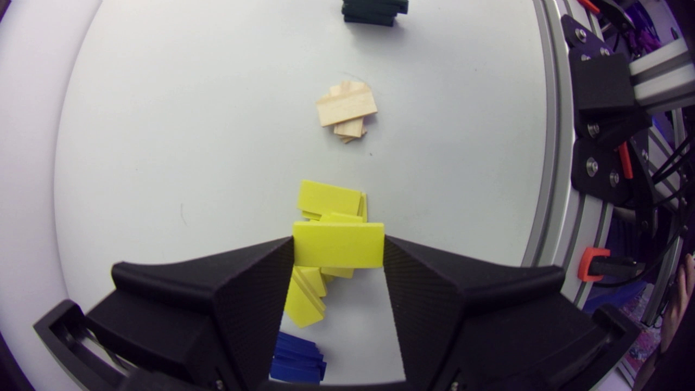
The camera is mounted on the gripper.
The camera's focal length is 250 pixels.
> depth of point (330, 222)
14.4 cm
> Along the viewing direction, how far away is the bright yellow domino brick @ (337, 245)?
14.0 cm
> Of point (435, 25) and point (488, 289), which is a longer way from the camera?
point (435, 25)
